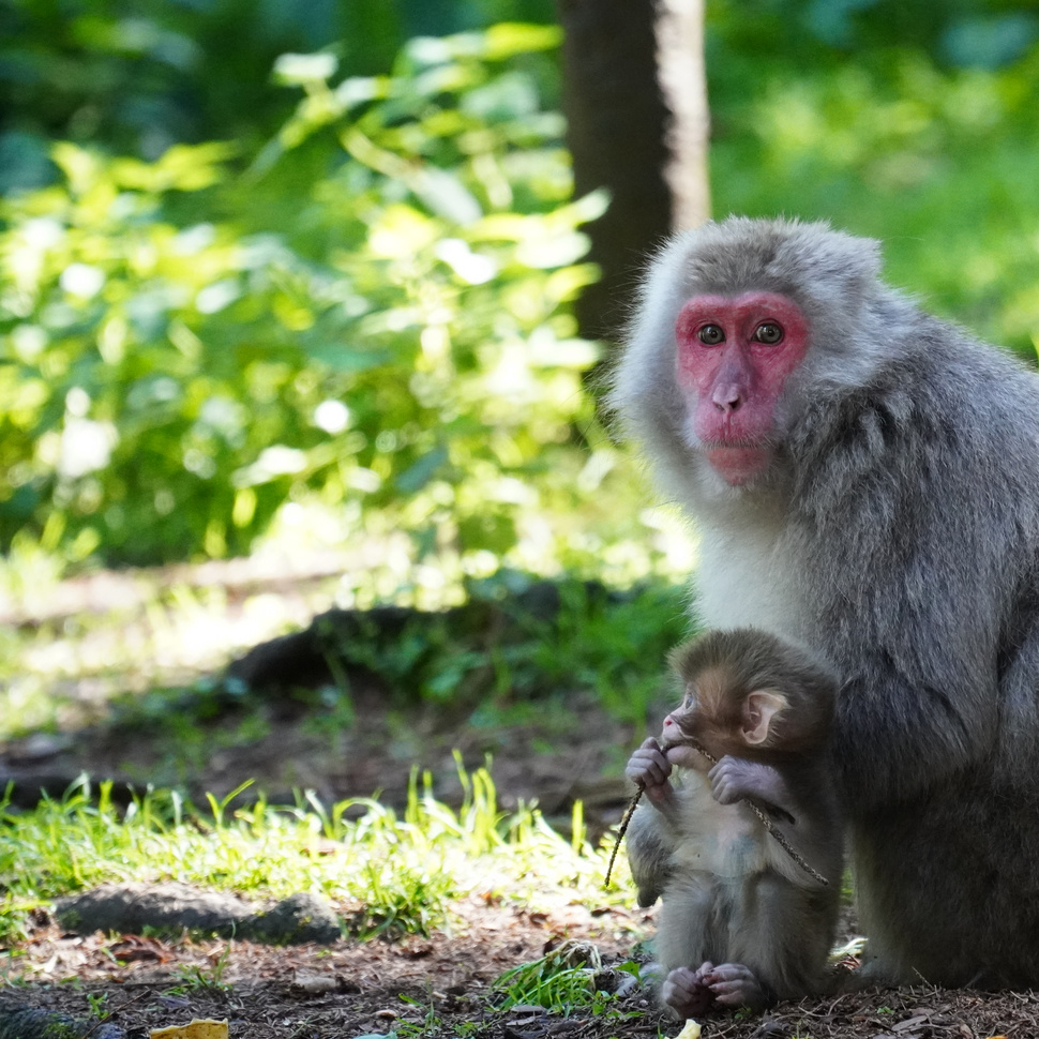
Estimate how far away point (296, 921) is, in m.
8.09
